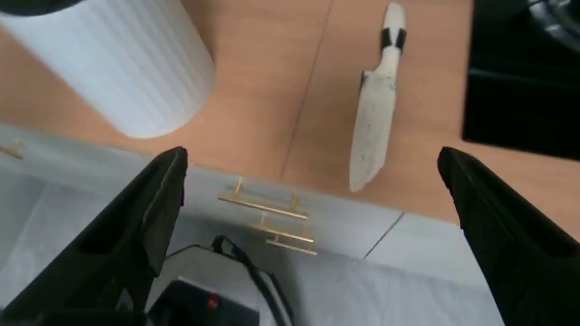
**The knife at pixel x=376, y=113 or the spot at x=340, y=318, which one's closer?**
the knife at pixel x=376, y=113

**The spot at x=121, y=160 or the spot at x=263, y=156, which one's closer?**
the spot at x=263, y=156

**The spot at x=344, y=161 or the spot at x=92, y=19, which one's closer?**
the spot at x=92, y=19

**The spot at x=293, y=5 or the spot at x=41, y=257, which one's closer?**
the spot at x=293, y=5

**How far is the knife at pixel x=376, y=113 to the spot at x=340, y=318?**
85.1 cm

